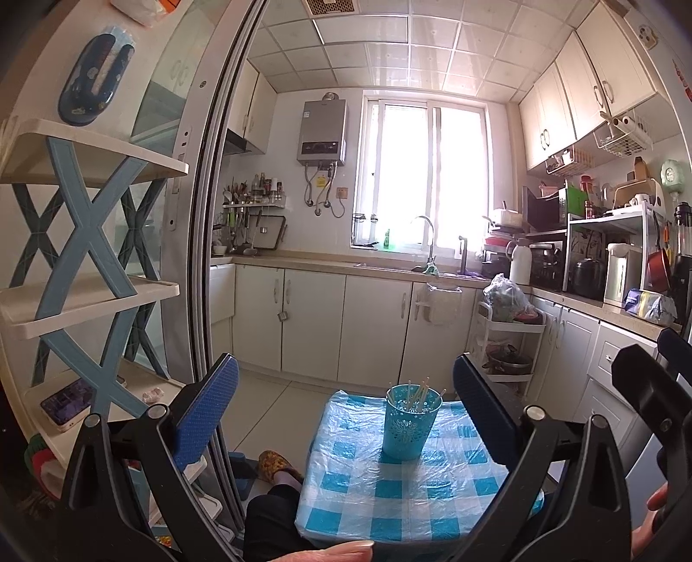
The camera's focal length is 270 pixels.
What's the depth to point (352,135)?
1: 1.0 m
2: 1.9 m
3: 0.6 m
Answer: 2
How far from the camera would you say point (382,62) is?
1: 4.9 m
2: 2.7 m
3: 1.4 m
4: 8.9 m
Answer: 3
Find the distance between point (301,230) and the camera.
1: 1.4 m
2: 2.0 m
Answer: 2
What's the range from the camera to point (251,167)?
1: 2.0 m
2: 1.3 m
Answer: 1
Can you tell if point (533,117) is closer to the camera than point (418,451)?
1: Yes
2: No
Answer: 2
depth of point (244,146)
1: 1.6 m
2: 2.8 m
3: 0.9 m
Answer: 1
